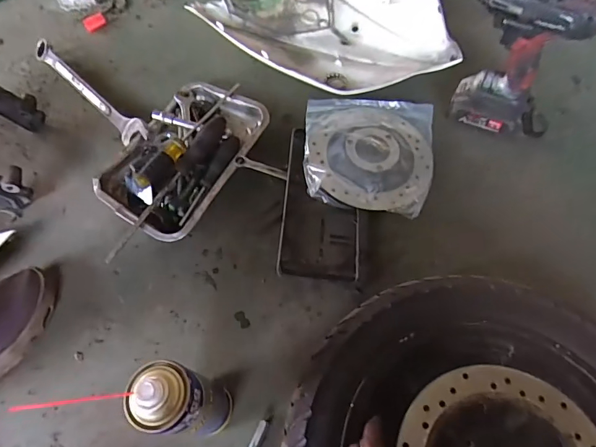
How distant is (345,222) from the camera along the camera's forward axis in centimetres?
65.6

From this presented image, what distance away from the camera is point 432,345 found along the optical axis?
0.506 m

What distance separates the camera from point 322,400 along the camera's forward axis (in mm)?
468

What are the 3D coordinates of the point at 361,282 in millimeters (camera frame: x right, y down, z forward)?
(94, 89, 617)

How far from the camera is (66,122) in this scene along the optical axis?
80.0cm

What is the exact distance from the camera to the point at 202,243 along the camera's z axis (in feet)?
2.193

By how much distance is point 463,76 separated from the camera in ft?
2.340

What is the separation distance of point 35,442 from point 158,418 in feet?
1.011

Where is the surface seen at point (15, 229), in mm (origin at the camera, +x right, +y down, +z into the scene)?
(-476, 10, 684)

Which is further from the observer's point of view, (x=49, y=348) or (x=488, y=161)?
(x=488, y=161)

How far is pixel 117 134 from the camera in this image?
766 millimetres

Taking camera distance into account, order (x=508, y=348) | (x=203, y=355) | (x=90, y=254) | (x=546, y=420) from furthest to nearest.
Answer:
(x=90, y=254) → (x=203, y=355) → (x=508, y=348) → (x=546, y=420)

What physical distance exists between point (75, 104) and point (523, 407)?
89.5 centimetres

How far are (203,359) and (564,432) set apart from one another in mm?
439

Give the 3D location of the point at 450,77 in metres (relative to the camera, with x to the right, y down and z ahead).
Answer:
(0.270, -0.259, 0.733)

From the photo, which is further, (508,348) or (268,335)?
(268,335)

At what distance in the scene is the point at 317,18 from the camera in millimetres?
875

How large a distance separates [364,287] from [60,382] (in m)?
0.457

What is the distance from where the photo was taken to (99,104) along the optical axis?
2.576ft

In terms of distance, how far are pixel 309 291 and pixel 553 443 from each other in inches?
13.10

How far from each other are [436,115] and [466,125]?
5.8 cm

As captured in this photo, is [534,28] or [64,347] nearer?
[534,28]

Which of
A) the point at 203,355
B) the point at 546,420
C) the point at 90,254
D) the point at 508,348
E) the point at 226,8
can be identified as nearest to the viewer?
the point at 546,420
